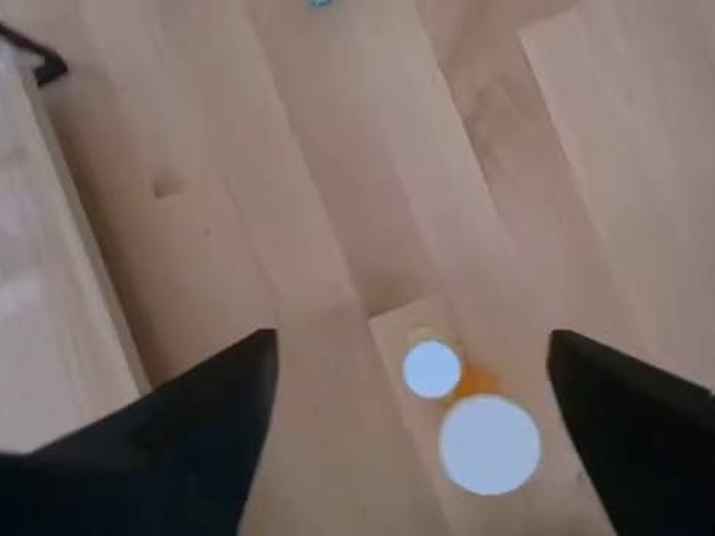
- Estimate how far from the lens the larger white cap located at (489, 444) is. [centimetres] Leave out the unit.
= 21.9
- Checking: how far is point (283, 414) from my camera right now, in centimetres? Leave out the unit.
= 29.4
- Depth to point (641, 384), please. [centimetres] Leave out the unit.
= 7.5
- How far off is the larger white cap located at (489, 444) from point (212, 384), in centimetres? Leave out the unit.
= 17.6
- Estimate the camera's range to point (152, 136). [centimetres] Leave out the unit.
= 29.5
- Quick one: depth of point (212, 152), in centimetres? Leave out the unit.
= 29.2
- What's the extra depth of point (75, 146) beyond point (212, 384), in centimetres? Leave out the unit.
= 22.4
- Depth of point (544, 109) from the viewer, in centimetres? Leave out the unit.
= 27.3
